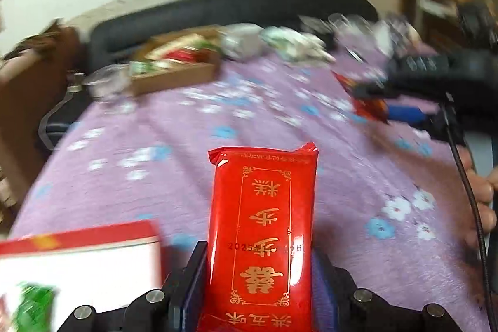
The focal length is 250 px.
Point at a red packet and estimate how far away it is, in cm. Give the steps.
Location: (258, 295)
Opposite edges: (208, 241), (311, 240)
Apparent size = √((311 - 208)² + (241 - 240)²) = 103 px
Real size ≈ 4.6 cm
Depth = focal length × real size / apparent size = 250 × 4.6 / 103 = 11.2 cm
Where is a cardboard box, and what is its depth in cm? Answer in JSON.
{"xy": [193, 73], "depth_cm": 40.4}
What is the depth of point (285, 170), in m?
0.122
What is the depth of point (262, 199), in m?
0.116
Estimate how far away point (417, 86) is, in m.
0.145
